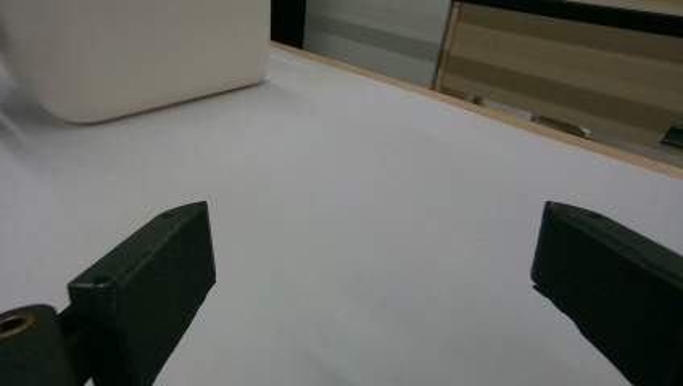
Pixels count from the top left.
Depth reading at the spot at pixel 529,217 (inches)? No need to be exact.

10 inches

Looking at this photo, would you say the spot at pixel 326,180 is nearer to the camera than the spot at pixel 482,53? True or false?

true

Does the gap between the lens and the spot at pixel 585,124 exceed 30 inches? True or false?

true

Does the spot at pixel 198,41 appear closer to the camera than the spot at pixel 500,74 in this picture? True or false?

true

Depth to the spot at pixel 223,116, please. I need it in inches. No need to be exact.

14 inches

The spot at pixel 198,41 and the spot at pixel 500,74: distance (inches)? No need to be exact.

51 inches

